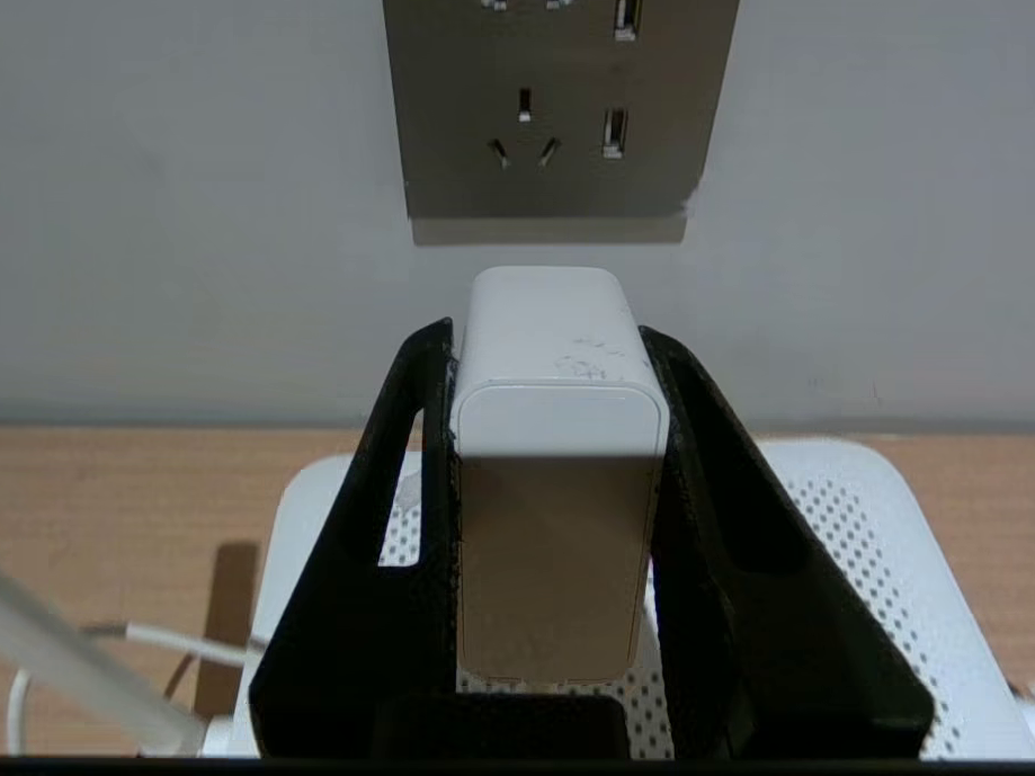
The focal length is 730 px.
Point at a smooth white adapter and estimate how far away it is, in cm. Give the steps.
Pixel: (558, 403)
Opposite edges: (461, 462), (653, 488)
Size in the image = √((653 - 461)² + (488 - 462)²) = 194 px
Real size ≈ 2.4 cm
Depth = focal length · real size / size in the image = 730 · 2.4 / 194 = 9.0 cm
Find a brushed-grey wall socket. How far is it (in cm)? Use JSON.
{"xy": [550, 99], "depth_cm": 17.7}
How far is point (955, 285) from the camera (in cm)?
22.3
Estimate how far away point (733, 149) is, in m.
0.193
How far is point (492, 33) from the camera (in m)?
0.165
